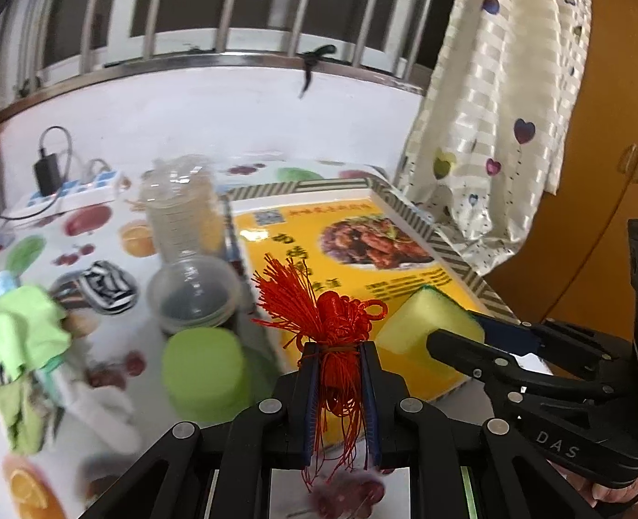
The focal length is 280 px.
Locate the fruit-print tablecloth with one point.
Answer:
[37, 494]

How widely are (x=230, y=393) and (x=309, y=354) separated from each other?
65mm

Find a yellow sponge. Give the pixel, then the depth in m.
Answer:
(411, 327), 0.153 m

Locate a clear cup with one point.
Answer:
(195, 294)

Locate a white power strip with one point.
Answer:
[78, 191]

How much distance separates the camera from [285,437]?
6.6 cm

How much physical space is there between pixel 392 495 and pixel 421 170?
0.685m

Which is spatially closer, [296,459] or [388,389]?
[296,459]

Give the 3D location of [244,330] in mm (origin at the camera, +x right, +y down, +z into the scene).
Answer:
(-64, 59, 230)

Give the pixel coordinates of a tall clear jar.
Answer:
(182, 212)

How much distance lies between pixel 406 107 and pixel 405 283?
1.662ft

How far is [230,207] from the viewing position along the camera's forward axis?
1.128 feet

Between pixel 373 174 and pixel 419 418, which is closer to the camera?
pixel 419 418

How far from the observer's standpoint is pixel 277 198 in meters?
0.391

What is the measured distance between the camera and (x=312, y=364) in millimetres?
98

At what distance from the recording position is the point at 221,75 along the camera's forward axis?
16.78 inches

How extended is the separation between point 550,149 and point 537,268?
0.463 meters

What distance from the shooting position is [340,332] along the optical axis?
116mm

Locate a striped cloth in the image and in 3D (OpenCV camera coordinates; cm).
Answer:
(102, 283), at (-20.2, 1.9, 20.8)

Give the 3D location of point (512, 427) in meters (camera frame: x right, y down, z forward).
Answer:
(0.053, 0.046, 0.055)

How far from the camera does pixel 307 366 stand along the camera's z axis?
0.096m

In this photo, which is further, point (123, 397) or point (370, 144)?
point (370, 144)

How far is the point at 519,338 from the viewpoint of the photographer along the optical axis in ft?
0.455
